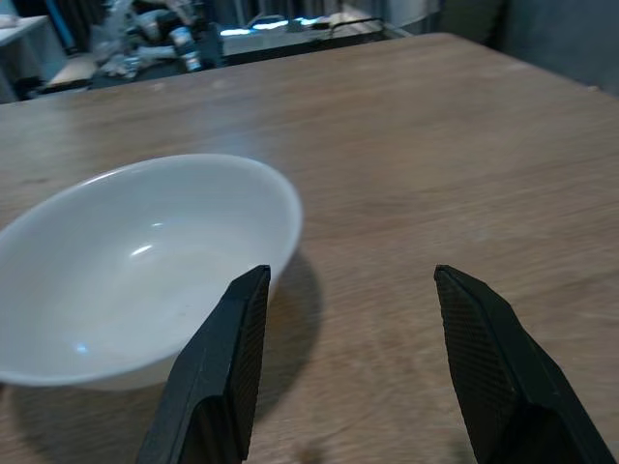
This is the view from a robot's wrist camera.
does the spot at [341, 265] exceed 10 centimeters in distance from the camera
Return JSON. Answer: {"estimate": true}
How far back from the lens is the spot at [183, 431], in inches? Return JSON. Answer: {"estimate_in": 2.3}
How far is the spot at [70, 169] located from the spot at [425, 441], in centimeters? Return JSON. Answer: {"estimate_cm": 35.1}
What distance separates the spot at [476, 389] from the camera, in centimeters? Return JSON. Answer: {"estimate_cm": 8.1}
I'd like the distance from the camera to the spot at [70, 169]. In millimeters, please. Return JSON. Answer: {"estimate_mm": 345}
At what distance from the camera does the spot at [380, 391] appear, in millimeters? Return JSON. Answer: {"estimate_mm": 154}
